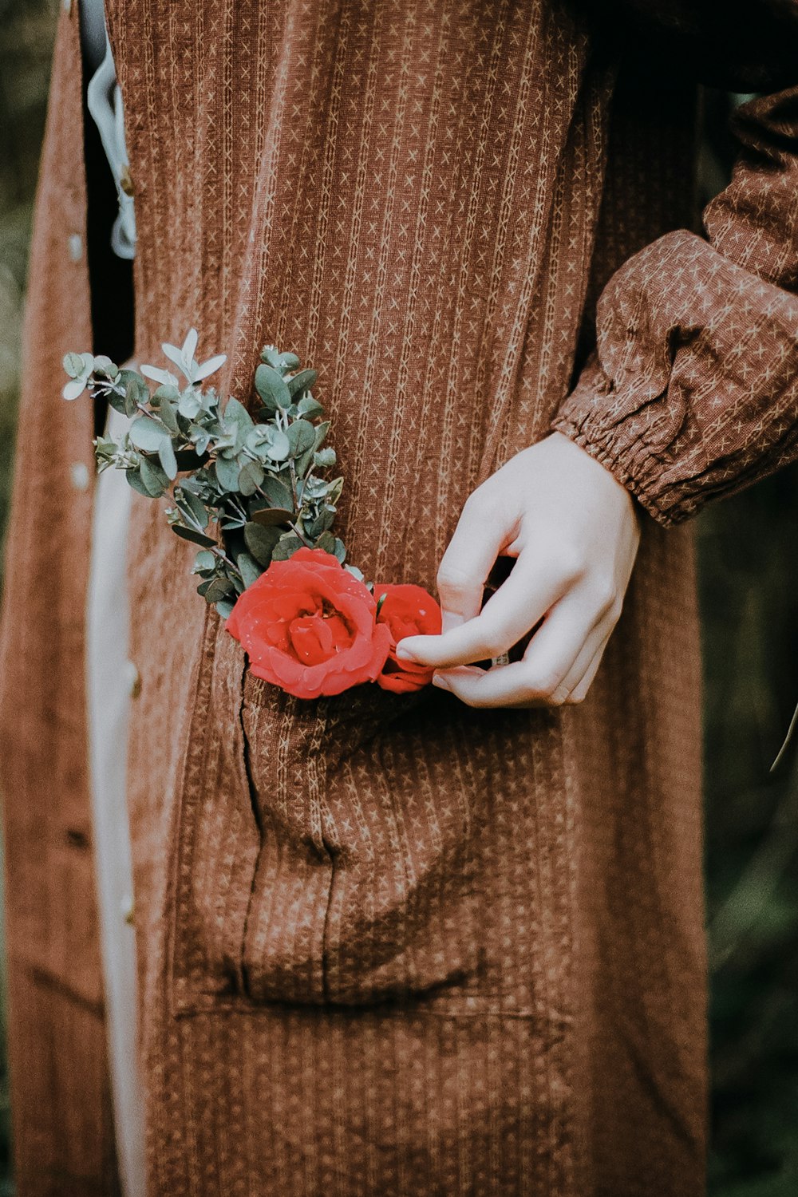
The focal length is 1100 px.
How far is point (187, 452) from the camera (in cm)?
51.6
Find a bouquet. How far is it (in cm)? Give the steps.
Pixel: (261, 516)
Edges: (88, 354), (397, 692)
Span in pixels = sqrt((397 - 88)**2 + (692 - 354)**2) = 458 px
True span ~ 21.3 cm
Distance = focal length * true span / span in pixels = 1100 * 21.3 / 458 = 51.2 cm
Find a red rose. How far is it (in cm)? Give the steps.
Pixel: (310, 626)
Edges: (244, 590), (382, 667)
Span in pixels = sqrt((382 - 244)**2 + (667 - 590)**2) = 158 px
True span ~ 6.9 cm
Distance = focal length * true span / span in pixels = 1100 * 6.9 / 158 = 48.0 cm
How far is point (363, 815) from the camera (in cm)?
57.1
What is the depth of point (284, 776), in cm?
55.7
